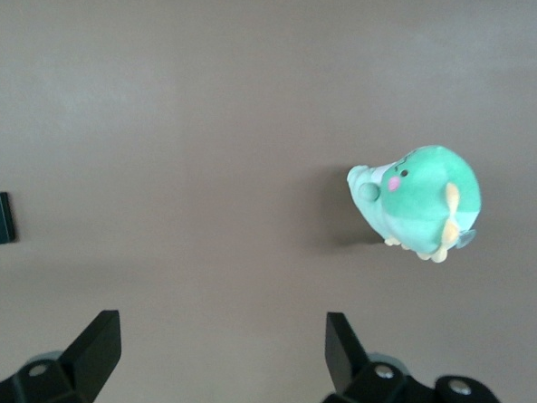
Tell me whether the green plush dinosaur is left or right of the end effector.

Right.

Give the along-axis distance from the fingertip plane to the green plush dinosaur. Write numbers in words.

Twenty-two centimetres.

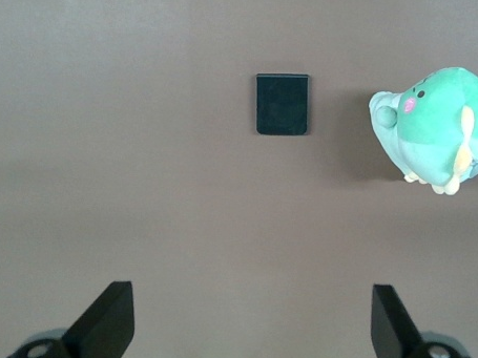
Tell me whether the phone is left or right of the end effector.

Right.

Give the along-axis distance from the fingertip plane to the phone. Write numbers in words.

Forty-two centimetres.

